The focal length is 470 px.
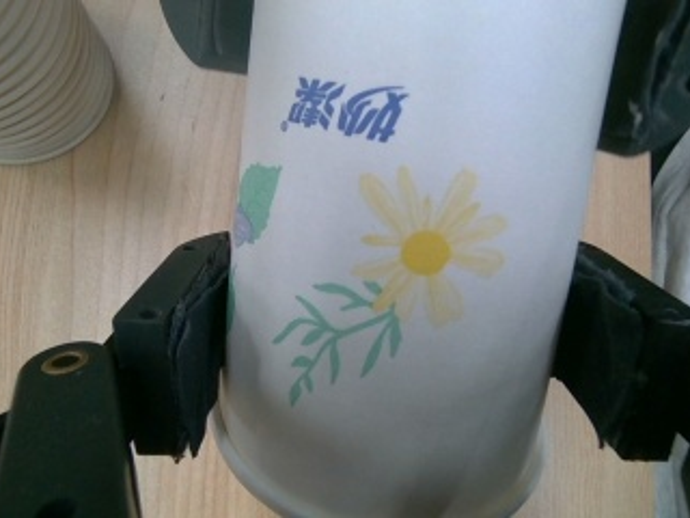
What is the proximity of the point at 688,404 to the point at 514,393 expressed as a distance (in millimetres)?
26

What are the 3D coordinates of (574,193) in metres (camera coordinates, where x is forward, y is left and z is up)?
(0.070, -0.034, 0.010)

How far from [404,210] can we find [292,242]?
1.7 cm

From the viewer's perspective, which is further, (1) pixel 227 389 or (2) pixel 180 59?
(2) pixel 180 59

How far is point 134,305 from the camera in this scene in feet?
0.234

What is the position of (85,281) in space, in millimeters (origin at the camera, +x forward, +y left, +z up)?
(177, 100, -9)

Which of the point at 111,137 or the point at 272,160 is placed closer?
the point at 272,160

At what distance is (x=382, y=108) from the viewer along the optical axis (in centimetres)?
6.2

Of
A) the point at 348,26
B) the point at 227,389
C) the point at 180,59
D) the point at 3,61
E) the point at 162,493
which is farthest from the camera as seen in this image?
the point at 180,59

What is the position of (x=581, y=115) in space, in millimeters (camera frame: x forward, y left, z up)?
(66, -33, 20)

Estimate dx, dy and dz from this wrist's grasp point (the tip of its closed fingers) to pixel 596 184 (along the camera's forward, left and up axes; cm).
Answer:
(10.3, -10.7, 3.6)

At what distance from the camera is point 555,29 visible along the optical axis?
0.194ft

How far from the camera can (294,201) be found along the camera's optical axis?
6.8cm

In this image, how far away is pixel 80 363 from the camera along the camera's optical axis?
0.216 ft

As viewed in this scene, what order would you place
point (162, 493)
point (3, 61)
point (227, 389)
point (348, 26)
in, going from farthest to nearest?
1. point (162, 493)
2. point (3, 61)
3. point (227, 389)
4. point (348, 26)

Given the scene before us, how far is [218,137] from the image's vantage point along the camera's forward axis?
0.191 meters

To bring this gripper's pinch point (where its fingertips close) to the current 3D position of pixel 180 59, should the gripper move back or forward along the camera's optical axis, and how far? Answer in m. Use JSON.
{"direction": "forward", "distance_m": 0.081}

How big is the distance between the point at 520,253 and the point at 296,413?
0.043 meters

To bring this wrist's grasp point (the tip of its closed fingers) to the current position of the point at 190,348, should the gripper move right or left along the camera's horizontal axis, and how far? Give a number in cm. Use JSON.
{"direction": "left", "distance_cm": 3.2}

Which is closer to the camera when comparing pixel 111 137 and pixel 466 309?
pixel 466 309

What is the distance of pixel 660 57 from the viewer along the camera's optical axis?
2.94 inches

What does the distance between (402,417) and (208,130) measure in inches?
6.11

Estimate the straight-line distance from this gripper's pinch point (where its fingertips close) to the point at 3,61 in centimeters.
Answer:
11.9

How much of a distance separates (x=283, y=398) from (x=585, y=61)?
66mm

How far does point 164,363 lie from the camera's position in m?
0.069

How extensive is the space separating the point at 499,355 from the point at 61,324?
166 mm

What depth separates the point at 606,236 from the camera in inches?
8.35
